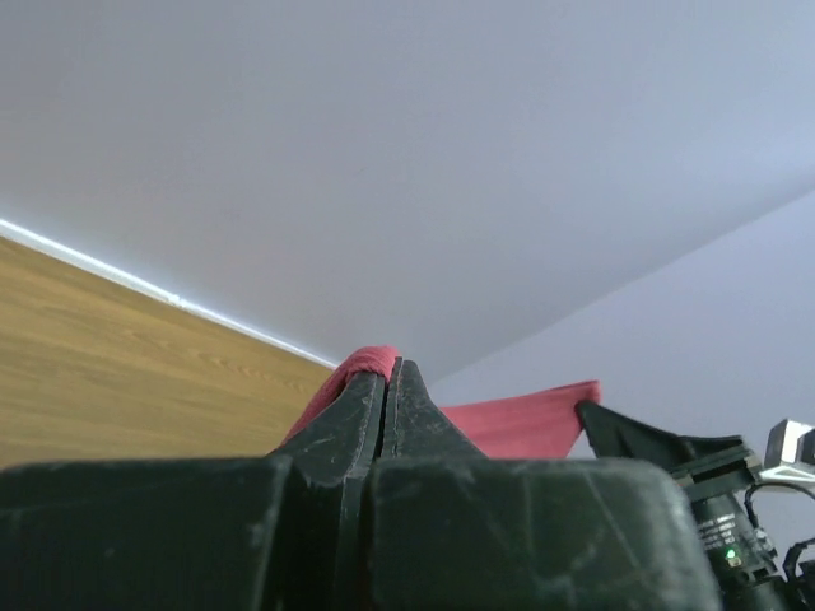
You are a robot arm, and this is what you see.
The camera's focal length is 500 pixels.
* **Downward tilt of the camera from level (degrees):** 24
